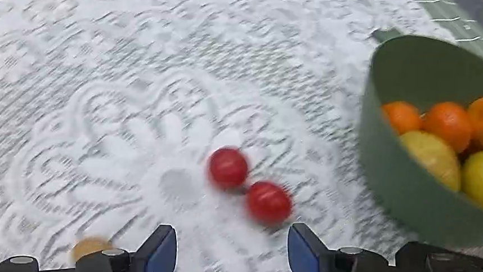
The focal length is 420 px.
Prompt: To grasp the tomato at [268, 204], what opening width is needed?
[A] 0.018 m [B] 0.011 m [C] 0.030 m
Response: [C] 0.030 m

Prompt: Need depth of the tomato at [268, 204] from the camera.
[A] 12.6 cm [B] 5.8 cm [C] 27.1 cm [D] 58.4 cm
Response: [C] 27.1 cm

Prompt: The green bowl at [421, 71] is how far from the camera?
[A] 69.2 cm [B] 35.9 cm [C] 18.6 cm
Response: [B] 35.9 cm

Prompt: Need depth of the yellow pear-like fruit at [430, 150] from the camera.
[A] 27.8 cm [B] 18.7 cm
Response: [A] 27.8 cm

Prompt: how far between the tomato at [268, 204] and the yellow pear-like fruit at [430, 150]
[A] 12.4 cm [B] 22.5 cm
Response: [A] 12.4 cm

